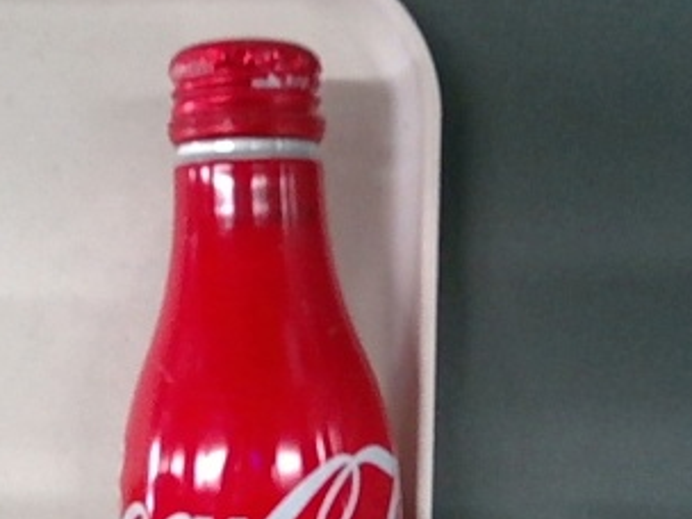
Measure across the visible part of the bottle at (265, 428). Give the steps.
Real size: about 4.8 cm
Edges: (125, 435), (389, 423)
Size in the image = sqrt((389 - 125)^2 + (435 - 423)^2) = 264 px
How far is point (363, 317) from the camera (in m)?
0.192
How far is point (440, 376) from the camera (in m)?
0.193
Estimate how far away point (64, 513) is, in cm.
19.8
